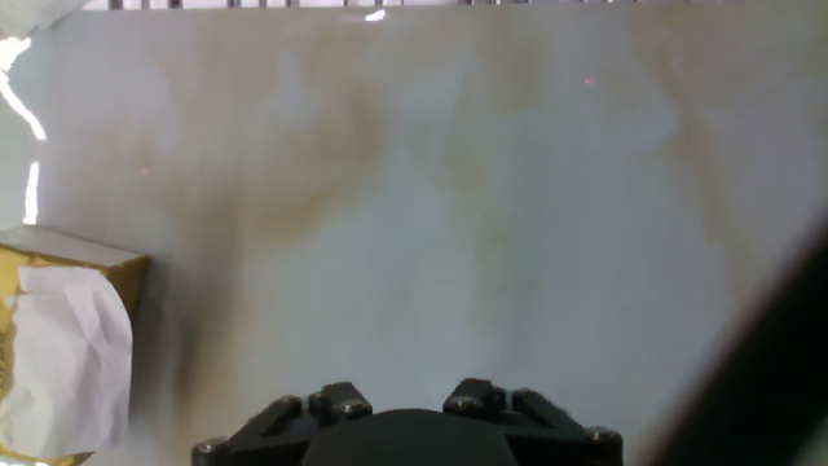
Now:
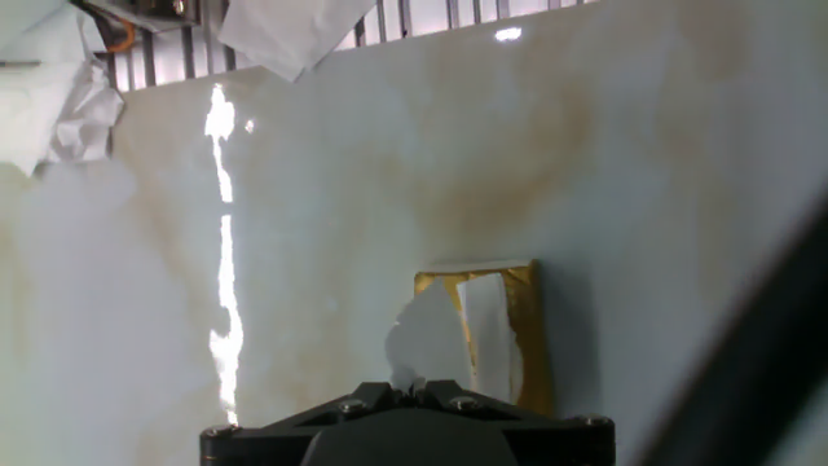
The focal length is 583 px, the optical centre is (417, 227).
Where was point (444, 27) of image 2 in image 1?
[222, 4]
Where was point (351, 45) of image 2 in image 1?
[103, 7]
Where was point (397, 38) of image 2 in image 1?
[164, 7]
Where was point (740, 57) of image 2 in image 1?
[529, 89]
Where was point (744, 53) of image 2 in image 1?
[533, 86]
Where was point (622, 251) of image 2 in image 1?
[400, 277]
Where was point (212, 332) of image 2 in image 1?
out of view
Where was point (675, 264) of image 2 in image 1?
[449, 294]
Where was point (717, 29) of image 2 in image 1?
[510, 56]
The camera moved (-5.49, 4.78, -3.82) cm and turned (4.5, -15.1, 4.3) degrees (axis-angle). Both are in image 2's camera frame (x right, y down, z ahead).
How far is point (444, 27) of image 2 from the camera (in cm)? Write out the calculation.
Match in image 1: (222, 4)
Lens distortion: small
With the camera's turn undone = (222, 4) rotated by (-4.5, 15.1, -4.3) degrees = (372, 74)
Shift in x = 372 - 444 = -72 px
Pixels from centre = 372 - 417 = -45 px
Depth = (focal length * move right - pixels from centre * move ahead) / shift = (583 * (-5.49) - (-45) * (-3.82)) / (-72) = (-3200.67 - 171.9) / (-72) = -3372.57 / (-72) = 46.8 cm
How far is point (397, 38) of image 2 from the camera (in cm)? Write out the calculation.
Match in image 1: (164, 7)
Lens distortion: small
With the camera's turn undone = (164, 7) rotated by (-4.5, 15.1, -4.3) degrees = (323, 84)
Shift in x = 323 - 397 = -74 px
Pixels from centre = 323 - 417 = -94 px
Depth = (focal length * move right - pixels from centre * move ahead) / shift = (583 * (-5.49) - (-94) * (-3.82)) / (-74) = (-3200.67 - 359.08) / (-74) = -3559.75 / (-74) = 48.1 cm
